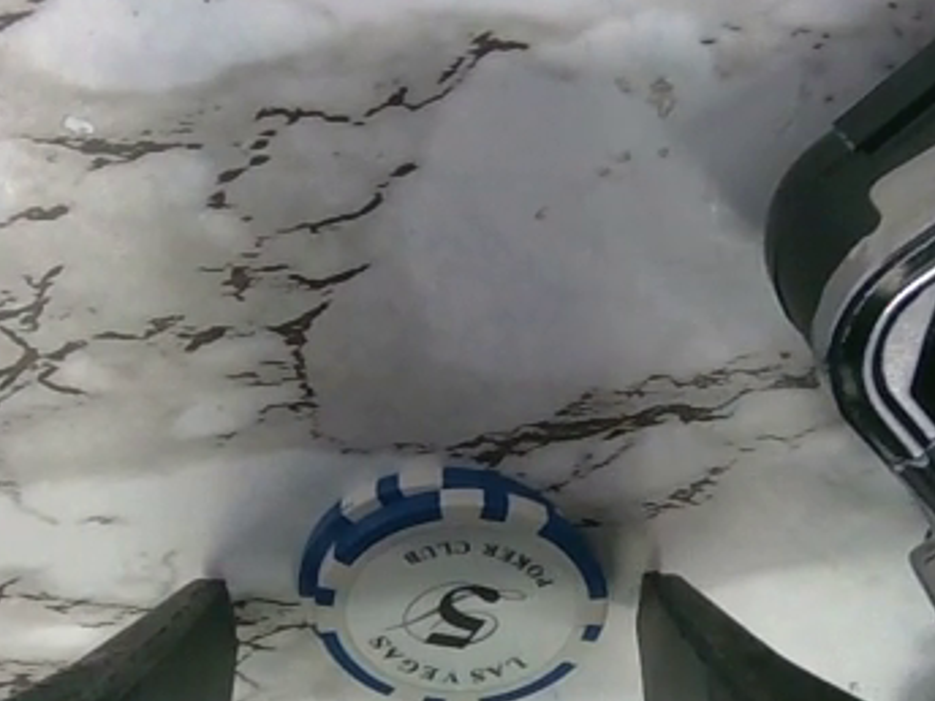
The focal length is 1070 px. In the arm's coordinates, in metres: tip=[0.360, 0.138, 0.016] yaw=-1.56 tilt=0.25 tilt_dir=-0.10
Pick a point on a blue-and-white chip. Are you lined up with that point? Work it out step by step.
Blue-and-white chip: pixel (452, 588)
Where the gripper would land: (436, 600)
Gap right in the picture ≈ 0.002 m
Gap up in the picture ≈ 0.003 m
Picture right, in the arm's axes = (cos(yaw), sin(yaw)) = (cos(-1.56), sin(-1.56)) = (0.011, -1.000)
Picture up, in the arm's axes = (-sin(yaw), cos(yaw)) = (1.000, 0.011)
Move = gap right × picture right + gap up × picture up = 0.002 × (0.011, -1.000) + 0.003 × (1.000, 0.011) = (0.003, -0.002) m
New position = tip + move = (0.360, 0.138) + (0.003, -0.002) = (0.363, 0.136) m
Distance to move = √(0.003² + (-0.002)²) = 0.004 m
Lined up (within 0.02 m)? 0.004 < 0.02, so yes
